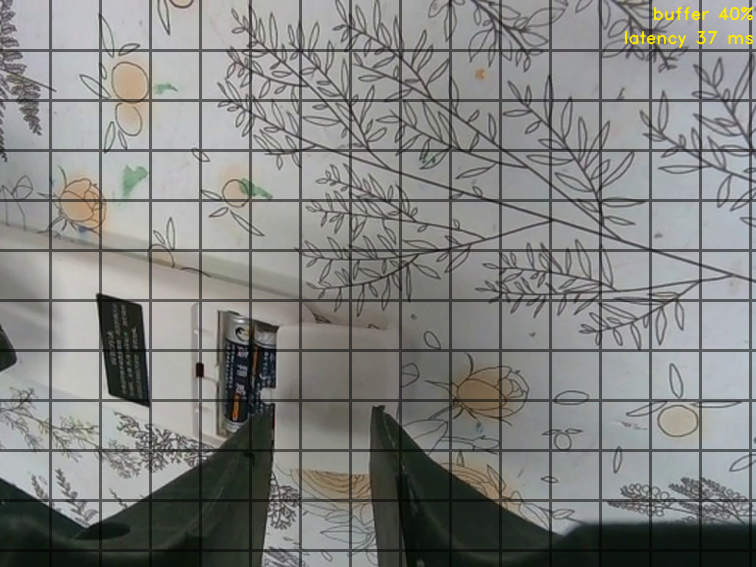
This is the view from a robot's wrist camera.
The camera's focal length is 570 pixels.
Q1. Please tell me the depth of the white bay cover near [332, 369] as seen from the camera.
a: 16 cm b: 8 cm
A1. a: 16 cm

